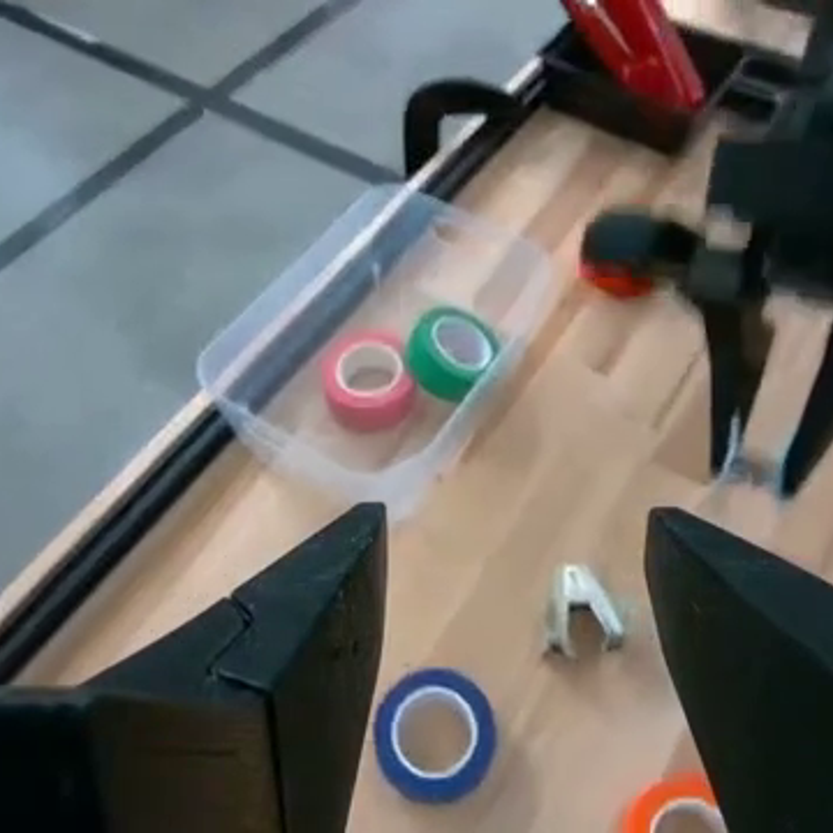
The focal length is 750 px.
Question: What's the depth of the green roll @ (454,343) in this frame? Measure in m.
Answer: roughly 0.484 m

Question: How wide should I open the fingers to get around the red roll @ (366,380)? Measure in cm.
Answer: roughly 5.6 cm

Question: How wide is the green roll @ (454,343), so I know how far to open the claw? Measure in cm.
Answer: roughly 5.2 cm

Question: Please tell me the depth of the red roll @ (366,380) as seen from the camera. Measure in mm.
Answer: roughly 497 mm

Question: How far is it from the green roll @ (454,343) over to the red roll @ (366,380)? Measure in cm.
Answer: roughly 6.4 cm

